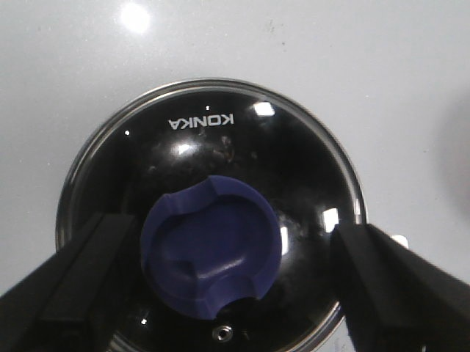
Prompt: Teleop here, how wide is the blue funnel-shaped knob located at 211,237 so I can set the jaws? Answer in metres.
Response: Around 0.060m.

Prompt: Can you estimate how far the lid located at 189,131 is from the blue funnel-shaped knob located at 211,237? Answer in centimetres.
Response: Around 6.5cm.

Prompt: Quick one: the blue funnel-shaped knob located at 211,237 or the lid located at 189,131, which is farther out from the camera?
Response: The lid.

